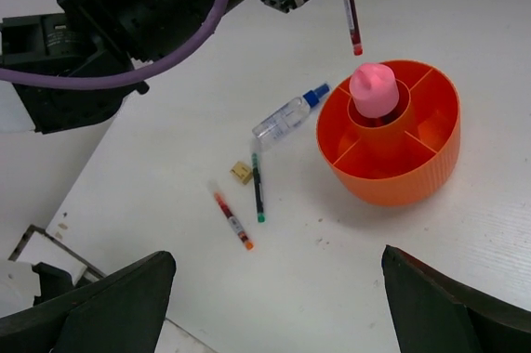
How far off is the orange organiser at column 400, row 180 from the hand's fingertips (millimeters)? No need to be exact.
236
How far is the blue cap at column 311, row 98 displaced sideways from the gripper fingers (millimeters)? No need to be exact. Positive means right.
+37
For the next grasp on the pink tube at column 372, row 88, shift left or shift right?
right
how much to nudge the hand left or right for the small yellow eraser at column 240, row 172
In millimeters, please. No need to be exact. Count right as positive.
-66
